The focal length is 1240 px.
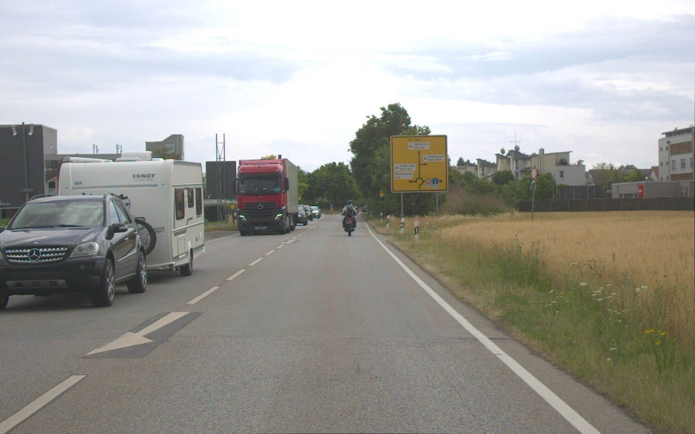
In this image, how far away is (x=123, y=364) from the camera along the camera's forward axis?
37.6ft

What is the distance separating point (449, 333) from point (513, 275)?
7.42 m

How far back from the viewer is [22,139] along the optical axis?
30508 millimetres

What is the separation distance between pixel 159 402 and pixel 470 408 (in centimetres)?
233

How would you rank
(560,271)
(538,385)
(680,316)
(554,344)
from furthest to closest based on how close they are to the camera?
(560,271) > (554,344) > (680,316) > (538,385)

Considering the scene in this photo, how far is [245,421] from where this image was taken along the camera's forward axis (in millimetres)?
8514

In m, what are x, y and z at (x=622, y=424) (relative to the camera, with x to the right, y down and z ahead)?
(1.91, 1.45, 8.54)

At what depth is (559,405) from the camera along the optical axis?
9.30 metres

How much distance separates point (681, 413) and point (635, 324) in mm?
4772

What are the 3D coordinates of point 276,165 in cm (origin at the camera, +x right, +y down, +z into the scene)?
(-359, -248, 6510)

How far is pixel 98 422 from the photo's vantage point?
8485 mm

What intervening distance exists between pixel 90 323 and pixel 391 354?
4943 mm

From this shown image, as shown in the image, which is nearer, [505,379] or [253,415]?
[253,415]

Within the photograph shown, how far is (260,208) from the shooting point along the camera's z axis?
6476cm

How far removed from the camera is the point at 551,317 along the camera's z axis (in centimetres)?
1512

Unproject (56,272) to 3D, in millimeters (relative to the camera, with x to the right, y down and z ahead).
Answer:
(-4353, 899, 18680)

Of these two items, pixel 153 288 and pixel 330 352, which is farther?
pixel 153 288

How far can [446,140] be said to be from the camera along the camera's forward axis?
76.8 meters

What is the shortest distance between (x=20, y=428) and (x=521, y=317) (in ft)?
28.8

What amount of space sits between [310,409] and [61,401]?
1.91 metres

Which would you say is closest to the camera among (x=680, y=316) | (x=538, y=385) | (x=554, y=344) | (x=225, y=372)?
(x=538, y=385)

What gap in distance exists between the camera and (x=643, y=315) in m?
12.8

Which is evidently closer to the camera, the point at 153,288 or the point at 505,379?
the point at 505,379
